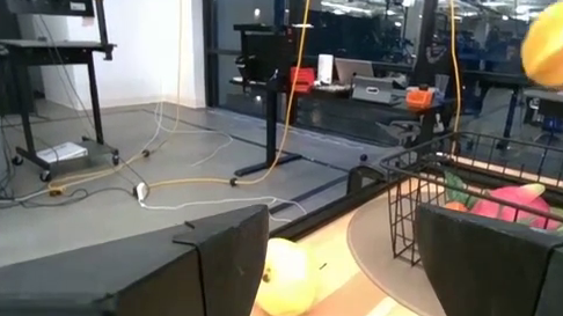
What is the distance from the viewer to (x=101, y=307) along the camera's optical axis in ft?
0.137

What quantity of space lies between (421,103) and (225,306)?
93.58 inches

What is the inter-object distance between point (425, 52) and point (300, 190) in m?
1.486

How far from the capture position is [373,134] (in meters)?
4.002

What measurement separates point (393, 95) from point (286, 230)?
189.0 cm

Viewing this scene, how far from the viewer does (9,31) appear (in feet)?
12.129

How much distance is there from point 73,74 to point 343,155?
3124mm

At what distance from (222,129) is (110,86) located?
1530mm

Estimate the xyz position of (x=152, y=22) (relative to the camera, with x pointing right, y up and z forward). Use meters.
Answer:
(-1.598, 1.693, 4.790)

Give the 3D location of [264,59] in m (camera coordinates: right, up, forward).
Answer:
(-0.110, 0.686, 2.624)

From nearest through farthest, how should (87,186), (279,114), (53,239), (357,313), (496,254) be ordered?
(496,254), (357,313), (53,239), (87,186), (279,114)

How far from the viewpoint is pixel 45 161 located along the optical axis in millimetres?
3096

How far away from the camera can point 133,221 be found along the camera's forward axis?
7.886 ft

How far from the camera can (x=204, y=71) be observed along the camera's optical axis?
5223mm

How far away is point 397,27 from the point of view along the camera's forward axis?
3662mm

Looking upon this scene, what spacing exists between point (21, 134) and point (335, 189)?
10.160 feet

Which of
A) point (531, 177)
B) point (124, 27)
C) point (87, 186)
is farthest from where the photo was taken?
point (124, 27)

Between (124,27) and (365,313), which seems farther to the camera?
(124,27)

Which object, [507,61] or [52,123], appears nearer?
[507,61]

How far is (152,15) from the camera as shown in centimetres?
476.9

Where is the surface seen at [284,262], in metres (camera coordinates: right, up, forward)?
(0.004, -0.110, 0.397)

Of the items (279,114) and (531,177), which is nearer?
(531,177)

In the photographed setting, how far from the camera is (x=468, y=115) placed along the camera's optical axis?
11.379 feet
